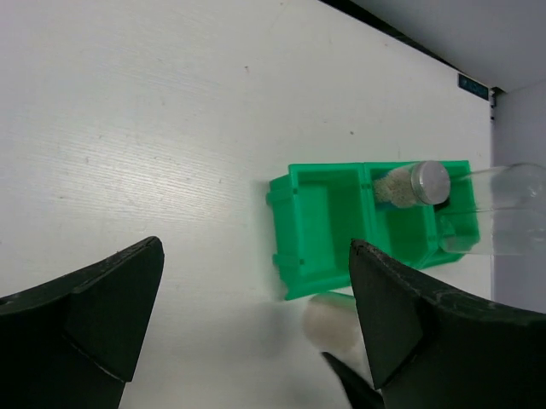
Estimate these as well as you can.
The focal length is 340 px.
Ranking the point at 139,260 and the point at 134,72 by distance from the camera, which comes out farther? the point at 134,72
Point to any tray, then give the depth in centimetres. 320,231, 52.3 cm
